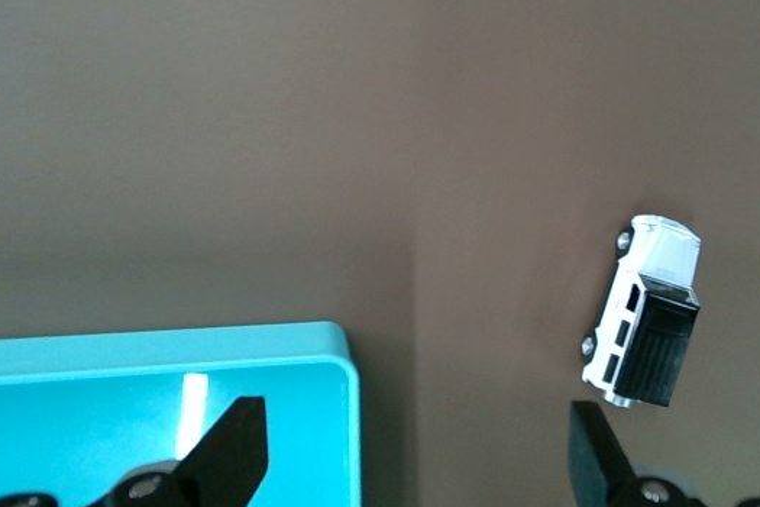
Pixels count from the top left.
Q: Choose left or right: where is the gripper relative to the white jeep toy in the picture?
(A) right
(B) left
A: B
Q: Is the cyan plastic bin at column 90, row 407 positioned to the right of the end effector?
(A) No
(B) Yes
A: A
